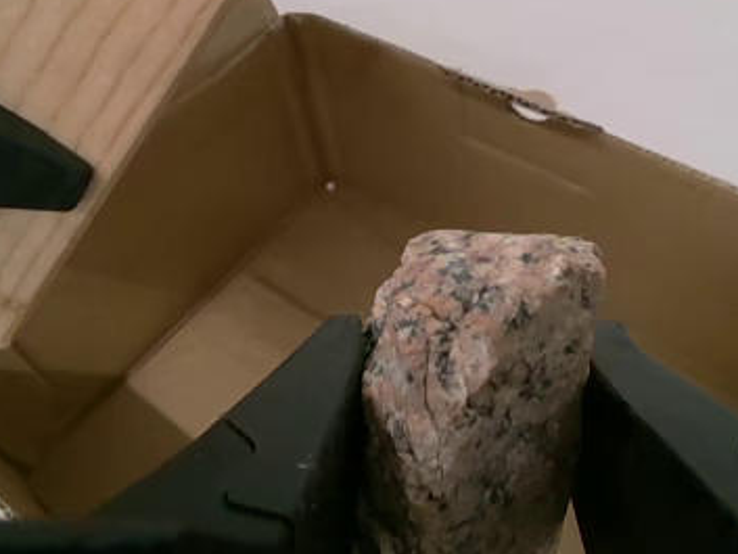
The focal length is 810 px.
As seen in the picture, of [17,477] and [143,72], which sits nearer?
[143,72]

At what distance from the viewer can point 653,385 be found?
0.085 meters

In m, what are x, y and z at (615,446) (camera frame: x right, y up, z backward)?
(0.025, -0.017, -0.082)

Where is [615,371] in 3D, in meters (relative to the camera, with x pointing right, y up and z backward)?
(0.027, -0.010, -0.089)

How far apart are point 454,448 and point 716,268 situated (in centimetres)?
21.9

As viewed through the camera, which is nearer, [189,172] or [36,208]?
[36,208]

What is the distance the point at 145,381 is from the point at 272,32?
15.4 cm

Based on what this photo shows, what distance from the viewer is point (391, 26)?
47.8 cm

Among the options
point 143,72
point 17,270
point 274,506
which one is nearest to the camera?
point 274,506

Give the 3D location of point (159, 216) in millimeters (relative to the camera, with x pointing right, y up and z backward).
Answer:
(-83, 24, -323)

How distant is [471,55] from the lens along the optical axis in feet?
1.487

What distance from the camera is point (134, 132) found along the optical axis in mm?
158

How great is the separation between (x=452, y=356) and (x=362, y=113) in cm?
27.4

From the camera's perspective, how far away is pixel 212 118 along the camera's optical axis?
0.321 metres

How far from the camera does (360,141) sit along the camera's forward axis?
0.361 metres

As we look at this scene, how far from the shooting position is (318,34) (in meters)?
0.326

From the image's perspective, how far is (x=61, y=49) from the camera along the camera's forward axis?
5.69 inches

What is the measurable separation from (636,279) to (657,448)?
0.799 ft

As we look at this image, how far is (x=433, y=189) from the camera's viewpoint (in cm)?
35.1

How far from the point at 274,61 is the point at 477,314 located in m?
0.274

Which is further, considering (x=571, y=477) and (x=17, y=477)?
(x=17, y=477)

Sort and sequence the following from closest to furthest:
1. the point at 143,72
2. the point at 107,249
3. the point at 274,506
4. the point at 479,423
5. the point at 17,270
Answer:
the point at 274,506 < the point at 479,423 < the point at 143,72 < the point at 17,270 < the point at 107,249
